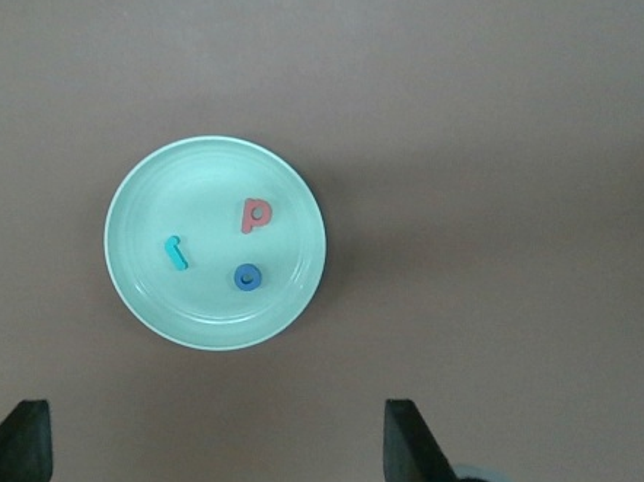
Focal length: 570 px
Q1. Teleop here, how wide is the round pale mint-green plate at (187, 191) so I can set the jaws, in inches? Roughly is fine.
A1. 8 inches or so.

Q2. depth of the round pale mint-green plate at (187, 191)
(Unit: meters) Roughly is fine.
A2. About 0.51 meters from the camera.

